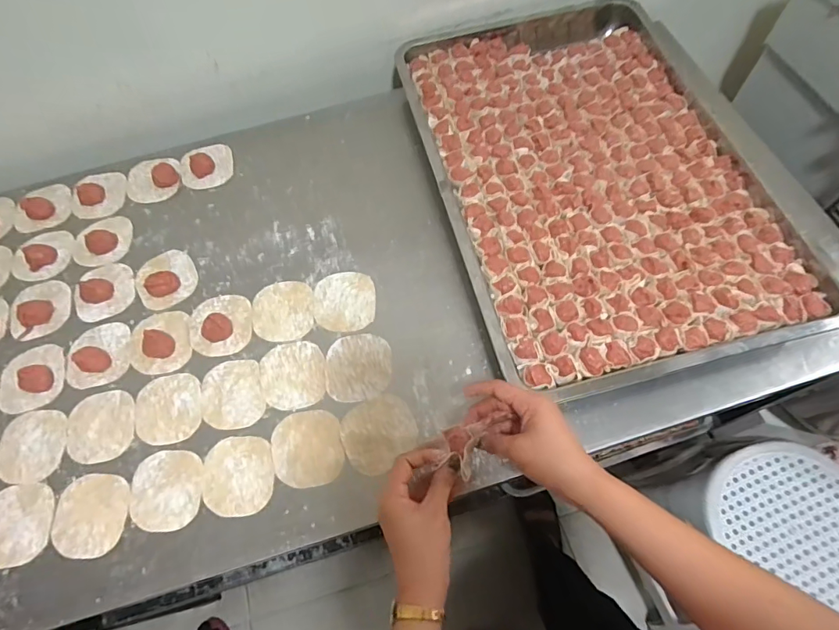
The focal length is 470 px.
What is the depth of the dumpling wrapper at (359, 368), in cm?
55.6
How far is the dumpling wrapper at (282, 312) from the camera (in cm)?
59.5
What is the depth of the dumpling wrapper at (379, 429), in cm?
52.3
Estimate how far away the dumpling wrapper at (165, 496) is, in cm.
50.8
